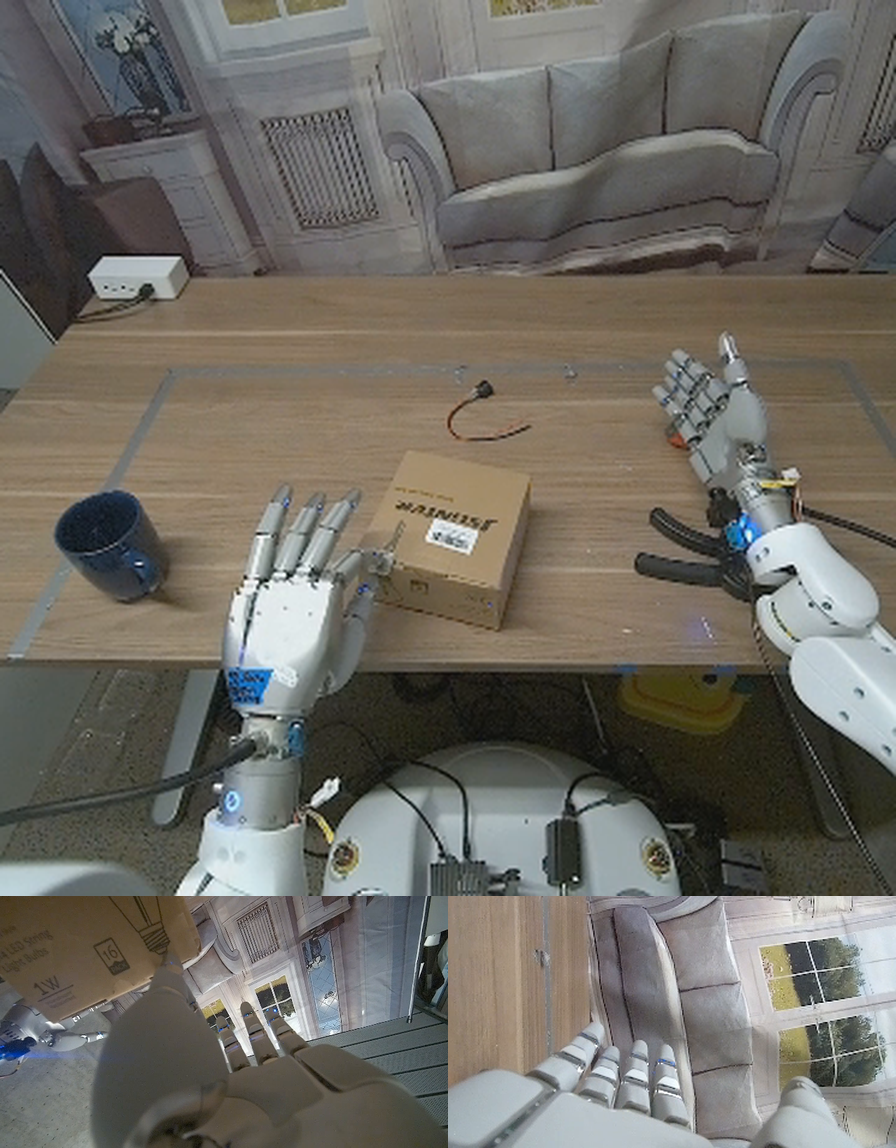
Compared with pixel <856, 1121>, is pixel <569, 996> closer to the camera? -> Yes.
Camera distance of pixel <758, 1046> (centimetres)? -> 61.7 cm.
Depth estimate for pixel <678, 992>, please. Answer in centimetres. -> 60.7 cm.
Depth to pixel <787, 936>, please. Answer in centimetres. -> 66.7 cm.
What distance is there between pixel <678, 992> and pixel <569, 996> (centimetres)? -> 23.7 cm.
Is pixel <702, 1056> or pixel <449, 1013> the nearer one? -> Pixel <449, 1013>.
